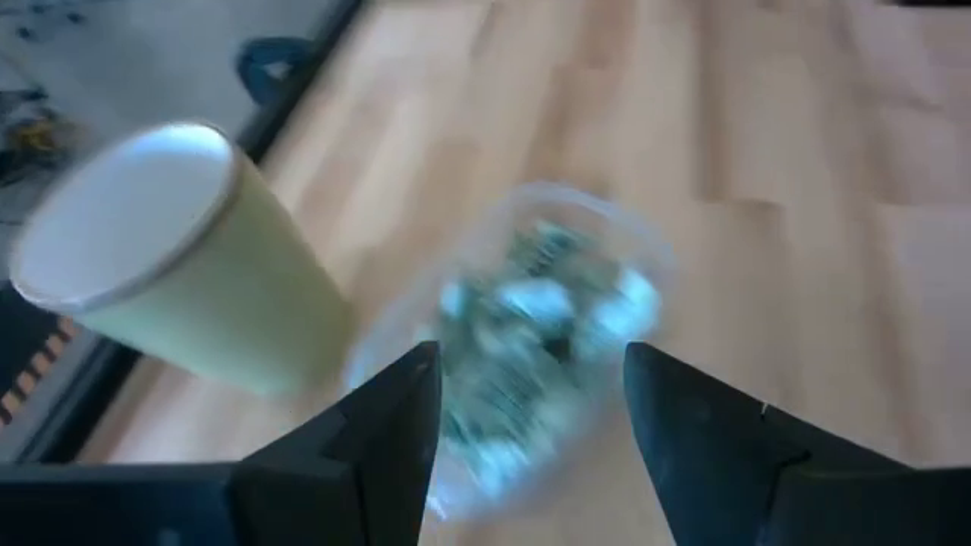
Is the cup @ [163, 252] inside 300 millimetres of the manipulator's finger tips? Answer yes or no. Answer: yes
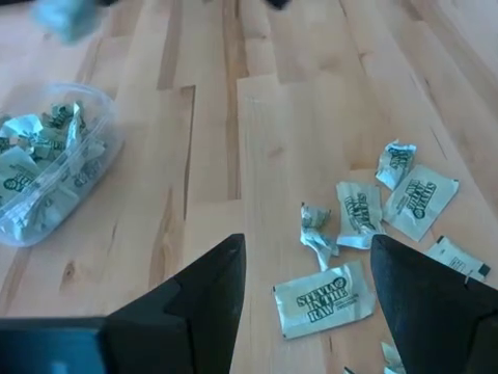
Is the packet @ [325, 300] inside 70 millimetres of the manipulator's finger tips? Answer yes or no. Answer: no
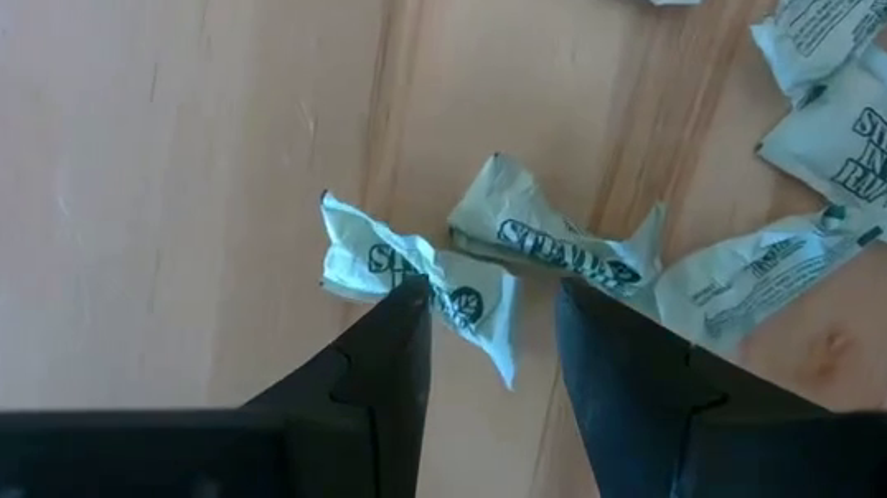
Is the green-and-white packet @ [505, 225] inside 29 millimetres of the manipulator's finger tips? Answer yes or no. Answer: yes
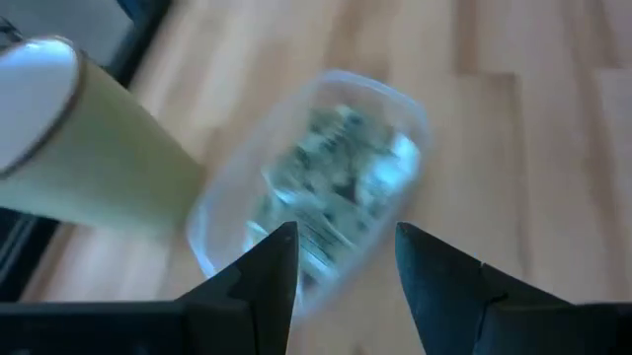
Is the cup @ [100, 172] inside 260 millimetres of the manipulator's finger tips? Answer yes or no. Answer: yes
